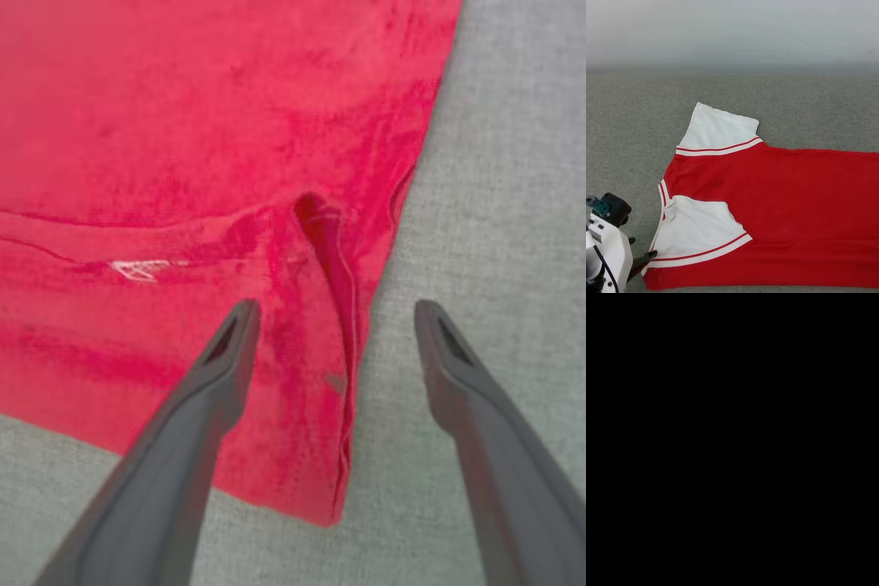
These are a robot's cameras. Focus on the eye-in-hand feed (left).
Let me know the depth of the spot at pixel (351, 124). Answer: Around 141 mm.
How far does the spot at pixel (12, 291) sit from the garment near (139, 146)? Answer: Around 71 mm.
how far away is the garment near (139, 146) from the camera in this shot Answer: Around 155 mm.
Find the distance between the spot at pixel (128, 384) and the camera. Answer: Around 145 mm.
